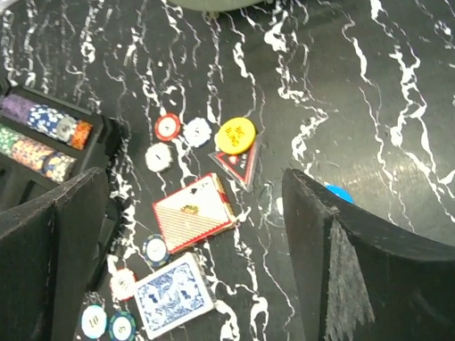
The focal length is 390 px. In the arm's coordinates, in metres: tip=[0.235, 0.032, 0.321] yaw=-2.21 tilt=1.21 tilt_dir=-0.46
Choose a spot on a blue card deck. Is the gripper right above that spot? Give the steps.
Blue card deck: pixel (173, 294)
Where the gripper would land: (323, 222)
Gap right in the image ≈ -0.175 m
Gap up in the image ≈ -0.078 m
Image right, in the arm's axes = (cos(yaw), sin(yaw)) = (cos(-2.21), sin(-2.21)) = (-0.597, -0.803)
Image up, in the arm's axes = (-sin(yaw), cos(yaw)) = (0.803, -0.597)
Move = gap right · image right + gap up · image up = -0.175 · (-0.597, -0.803) + (-0.078) · (0.803, -0.597) = (0.042, 0.187) m
New position = tip + move = (0.235, 0.032) + (0.042, 0.187) = (0.277, 0.219) m
Distance to move = √(0.042² + 0.187²) = 0.192 m
Lined up (within 0.02 m)? 0.192 ≥ 0.02, so no
